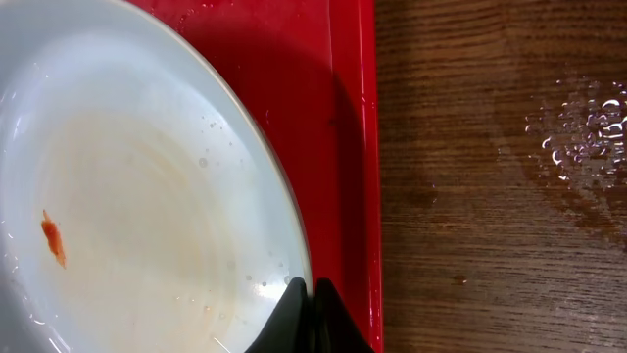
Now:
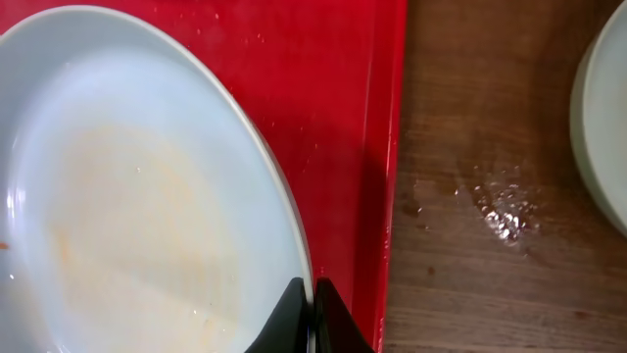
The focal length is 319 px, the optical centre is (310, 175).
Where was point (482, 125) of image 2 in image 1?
[540, 39]
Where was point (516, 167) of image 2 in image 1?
[610, 104]
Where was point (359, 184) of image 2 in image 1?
[337, 169]
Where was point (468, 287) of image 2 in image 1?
[521, 300]
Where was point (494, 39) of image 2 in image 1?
out of view
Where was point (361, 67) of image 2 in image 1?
out of view
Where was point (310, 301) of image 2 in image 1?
on the gripper
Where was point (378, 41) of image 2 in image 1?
out of view
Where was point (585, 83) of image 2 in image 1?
out of view
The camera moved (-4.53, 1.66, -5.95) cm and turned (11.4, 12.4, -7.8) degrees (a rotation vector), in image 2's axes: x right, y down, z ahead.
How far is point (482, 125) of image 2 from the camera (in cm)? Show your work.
Same point in image 1: (540, 39)
Lens distortion: small
Without the rotation = (540, 39) rotated by (-11.4, -12.4, 7.8) degrees = (449, 142)
Shift in x = 449 - 482 = -33 px
Pixels from centre = 449 - 310 = 139 px
Depth = (focal length · move right - pixels from centre · move ahead) / shift = (319 · (-4.53) - 139 · (-5.95)) / (-33) = (-1445.07 - (-827.05)) / (-33) = -618.02 / (-33) = 18.7 cm
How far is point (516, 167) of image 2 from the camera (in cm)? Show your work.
Same point in image 1: (610, 104)
Lens distortion: small
Without the rotation = (610, 104) rotated by (-11.4, -12.4, 7.8) degrees = (500, 205)
Shift in y = 205 - 167 = 38 px
Pixels from centre = 205 - 175 = 30 px
Depth = (focal length · move down - pixels from centre · move ahead) / shift = (319 · 1.66 - 30 · (-5.95)) / 38 = (529.54 - (-178.5)) / 38 = 708.04 / 38 = 18.6 cm
